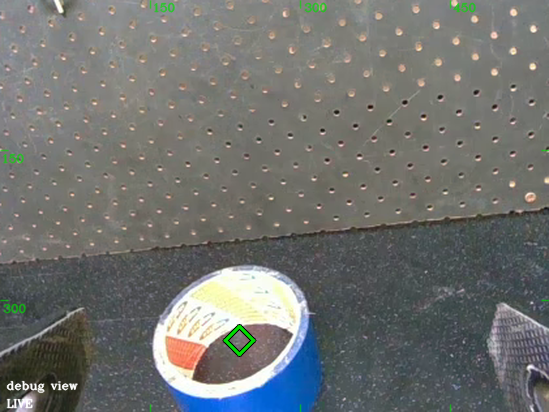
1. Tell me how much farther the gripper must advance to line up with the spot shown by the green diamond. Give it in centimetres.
around 12.9 cm
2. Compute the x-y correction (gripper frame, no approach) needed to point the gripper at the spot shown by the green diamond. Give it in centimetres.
left: 3.8 cm, down: 15.7 cm
